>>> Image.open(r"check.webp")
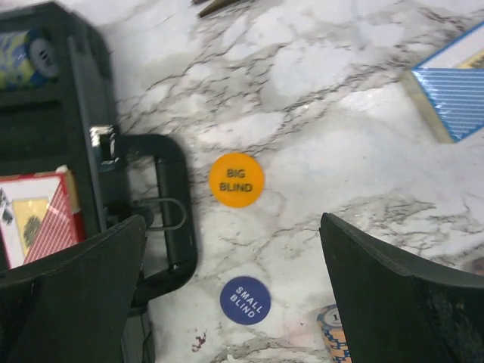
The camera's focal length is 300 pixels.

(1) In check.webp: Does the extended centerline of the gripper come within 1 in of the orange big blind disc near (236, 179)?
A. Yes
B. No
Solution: B.
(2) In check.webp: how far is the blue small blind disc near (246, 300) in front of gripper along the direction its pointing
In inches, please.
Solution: 0.6 in
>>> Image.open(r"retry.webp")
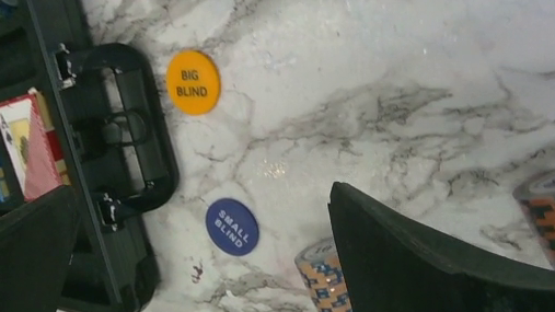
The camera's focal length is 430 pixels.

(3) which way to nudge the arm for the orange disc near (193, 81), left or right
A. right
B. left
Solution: B.
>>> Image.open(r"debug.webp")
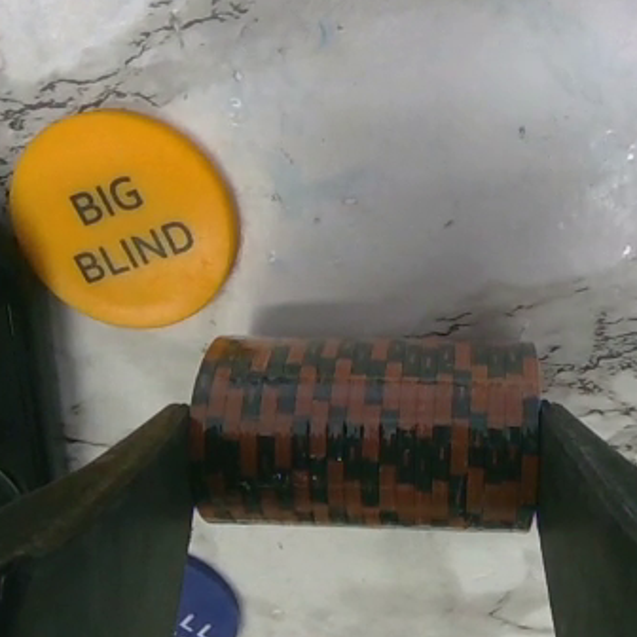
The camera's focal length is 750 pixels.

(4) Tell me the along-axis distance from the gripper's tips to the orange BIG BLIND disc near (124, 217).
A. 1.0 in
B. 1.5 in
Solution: B.
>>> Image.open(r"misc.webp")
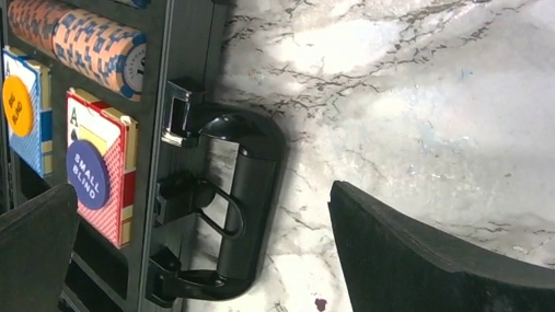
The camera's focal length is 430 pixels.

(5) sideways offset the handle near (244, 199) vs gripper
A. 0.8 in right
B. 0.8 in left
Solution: A.
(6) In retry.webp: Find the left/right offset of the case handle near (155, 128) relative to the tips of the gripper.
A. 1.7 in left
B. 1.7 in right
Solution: A.
